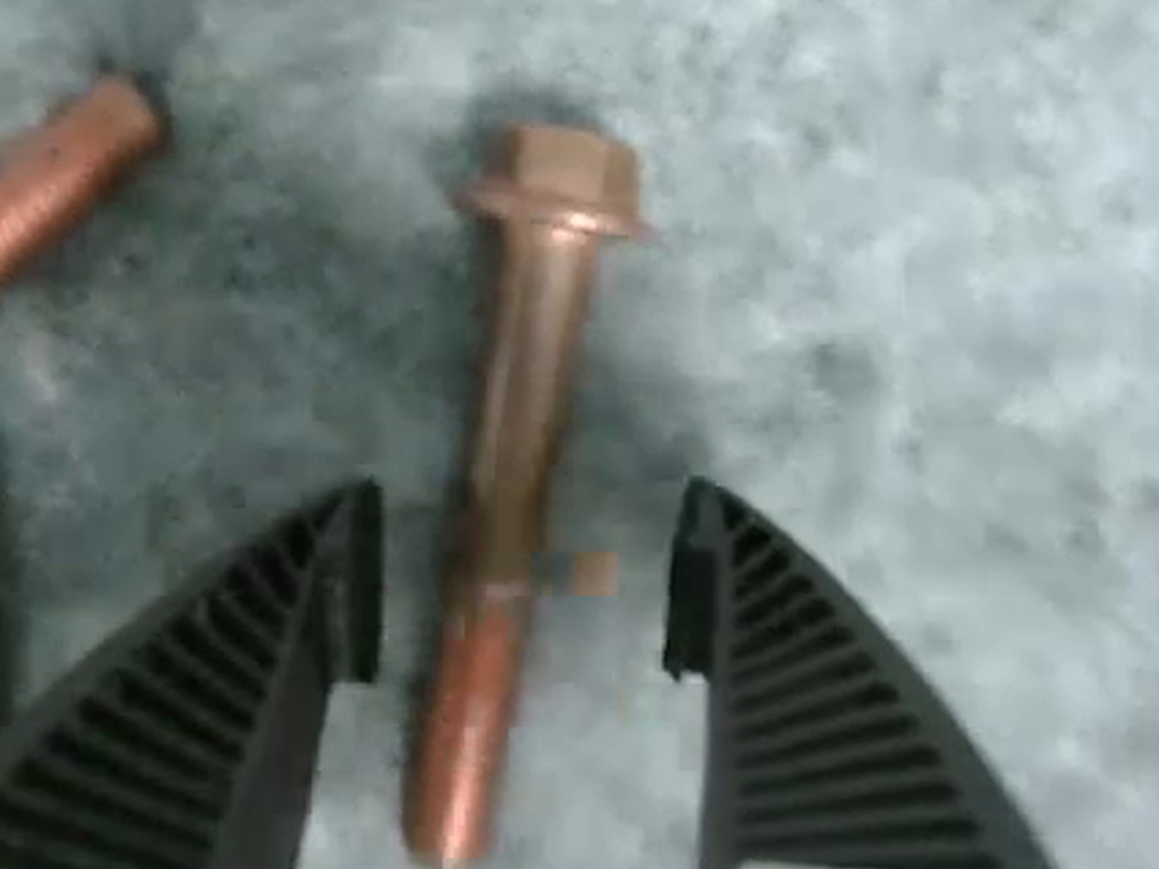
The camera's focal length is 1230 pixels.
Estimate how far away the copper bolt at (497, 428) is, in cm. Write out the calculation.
Actual size ≈ 6.9 cm
Edge pixels: (405, 793), (575, 126)
Size in pixels = √((575 - 405)² + (793 - 126)²) = 688 px
Depth = focal length × actual size / size in pixels = 1230 × 6.9 / 688 = 12.3 cm
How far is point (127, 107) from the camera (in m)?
0.125
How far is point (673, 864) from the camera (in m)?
0.123
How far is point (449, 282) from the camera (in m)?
0.127
